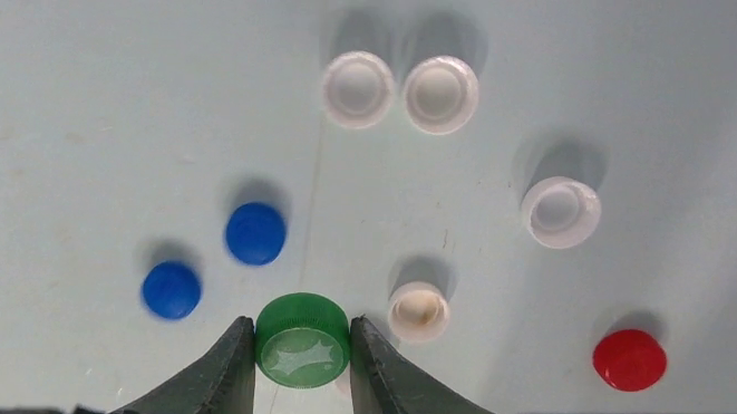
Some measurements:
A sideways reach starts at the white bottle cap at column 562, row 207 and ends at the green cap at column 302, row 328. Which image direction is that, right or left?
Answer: left
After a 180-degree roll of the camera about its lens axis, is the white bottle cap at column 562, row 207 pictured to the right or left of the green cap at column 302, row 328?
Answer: left
